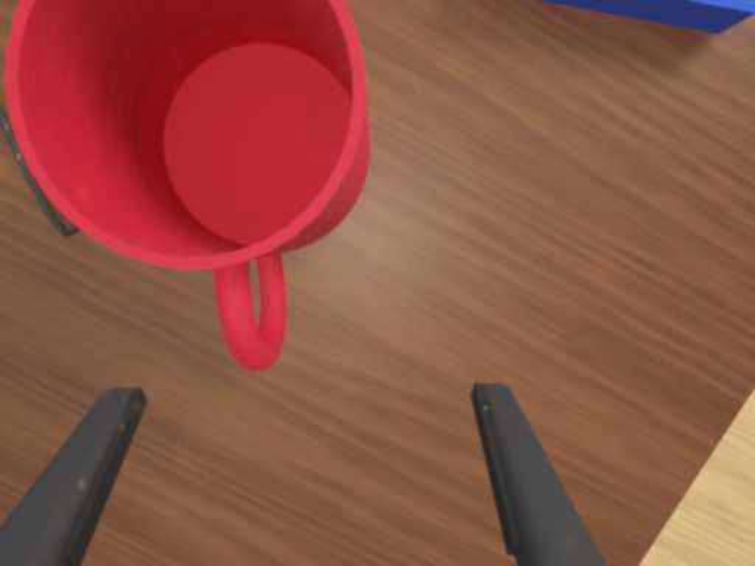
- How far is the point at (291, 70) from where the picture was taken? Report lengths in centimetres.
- Approx. 19.1cm.
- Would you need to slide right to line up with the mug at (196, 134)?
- No.
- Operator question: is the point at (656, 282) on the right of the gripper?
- Yes.
